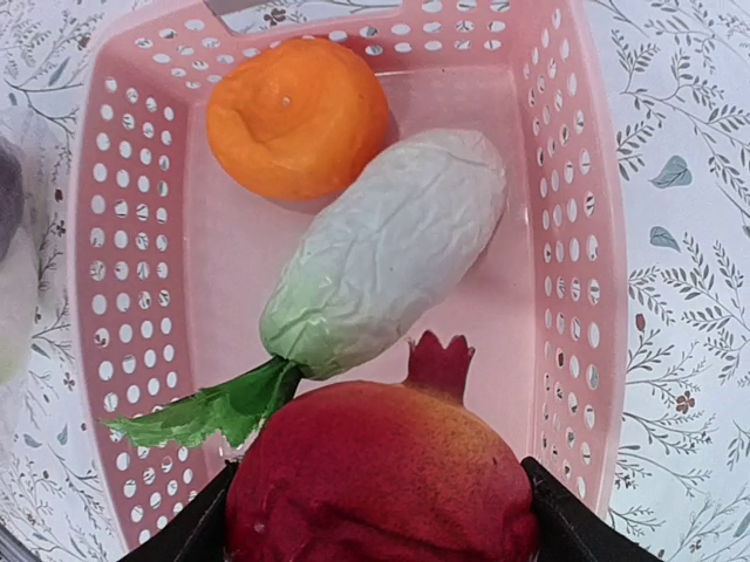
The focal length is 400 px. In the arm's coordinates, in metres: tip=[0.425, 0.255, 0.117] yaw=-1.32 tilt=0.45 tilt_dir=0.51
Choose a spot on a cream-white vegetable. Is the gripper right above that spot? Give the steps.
Cream-white vegetable: pixel (387, 252)
Going straight down, the gripper lands at: (405, 381)
Error right in the picture ≈ 0.000 m
Error up in the picture ≈ 0.060 m
Picture right, in the arm's axes = (cos(yaw), sin(yaw)) = (cos(-1.32), sin(-1.32)) = (0.248, -0.969)
Picture up, in the arm's axes = (-sin(yaw), cos(yaw)) = (0.969, 0.248)
Move = error right * picture right + error up * picture up = 0.000 * (0.248, -0.969) + 0.060 * (0.969, 0.248) = (0.058, 0.015) m
Target = tip + move = (0.425, 0.255) + (0.058, 0.015) = (0.483, 0.270) m
Length of the move = sqrt(0.058^2 + 0.015^2) = 0.060 m
Lined up (within 0.02 m)? 0.060 >= 0.02, so no
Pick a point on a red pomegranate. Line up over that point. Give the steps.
Red pomegranate: pixel (366, 471)
Going straight down, the gripper lands at: (405, 381)
Error right in the picture ≈ 0.001 m
Error up in the picture ≈ 0.020 m, after correcting for the viewing angle (in raw pixels, the point is below the landing spot)
Picture right, in the arm's axes = (cos(yaw), sin(yaw)) = (cos(-1.32), sin(-1.32)) = (0.248, -0.969)
Picture up, in the arm's axes = (-sin(yaw), cos(yaw)) = (0.969, 0.248)
Move = error right * picture right + error up * picture up = 0.001 * (0.248, -0.969) + 0.020 * (0.969, 0.248) = (0.020, 0.004) m
Target = tip + move = (0.425, 0.255) + (0.020, 0.004) = (0.445, 0.259) m
Length of the move = sqrt(0.020^2 + 0.004^2) = 0.02040 m
Lined up already (within 0.02 m)? 0.02040 >= 0.02, so no
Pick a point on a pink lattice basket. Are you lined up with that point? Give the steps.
Pink lattice basket: pixel (178, 252)
Going straight down, the gripper lands at: (405, 381)
Error right in the picture ≈ -0.125 m
Error up in the picture ≈ 0.069 m
Picture right, in the arm's axes = (cos(yaw), sin(yaw)) = (cos(-1.32), sin(-1.32)) = (0.248, -0.969)
Picture up, in the arm's axes = (-sin(yaw), cos(yaw)) = (0.969, 0.248)
Move = error right * picture right + error up * picture up = -0.125 * (0.248, -0.969) + 0.069 * (0.969, 0.248) = (0.036, 0.138) m
Target = tip + move = (0.425, 0.255) + (0.036, 0.138) = (0.461, 0.393) m
Length of the move = sqrt(0.036^2 + 0.138^2) = 0.143 m
Lined up (within 0.02 m)? 0.143 >= 0.02, so no
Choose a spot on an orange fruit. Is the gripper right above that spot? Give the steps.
Orange fruit: pixel (298, 116)
Going straight down, the gripper lands at: (405, 381)
Error right in the picture ≈ -0.037 m
Error up in the picture ≈ 0.118 m
Picture right, in the arm's axes = (cos(yaw), sin(yaw)) = (cos(-1.32), sin(-1.32)) = (0.248, -0.969)
Picture up, in the arm's axes = (-sin(yaw), cos(yaw)) = (0.969, 0.248)
Move = error right * picture right + error up * picture up = -0.037 * (0.248, -0.969) + 0.118 * (0.969, 0.248) = (0.105, 0.065) m
Target = tip + move = (0.425, 0.255) + (0.105, 0.065) = (0.530, 0.320) m
Length of the move = sqrt(0.105^2 + 0.065^2) = 0.123 m
Lined up (within 0.02 m)? 0.123 >= 0.02, so no
